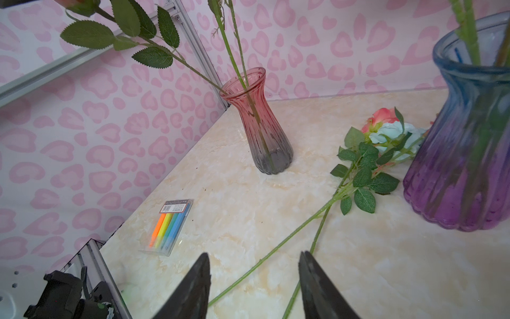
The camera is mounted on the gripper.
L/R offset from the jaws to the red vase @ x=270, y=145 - 41 mm to the right.
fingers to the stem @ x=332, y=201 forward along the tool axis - 200 mm.
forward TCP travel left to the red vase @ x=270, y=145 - 309 mm.
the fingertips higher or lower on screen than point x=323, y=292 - Higher.
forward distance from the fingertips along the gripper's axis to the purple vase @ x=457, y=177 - 109 mm.
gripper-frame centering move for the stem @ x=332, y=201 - 149 mm to the right and 124 mm down.
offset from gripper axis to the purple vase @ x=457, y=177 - 235 mm to the right and 20 mm down.
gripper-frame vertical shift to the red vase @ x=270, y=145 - 65 mm down.
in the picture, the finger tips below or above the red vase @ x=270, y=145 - Below.
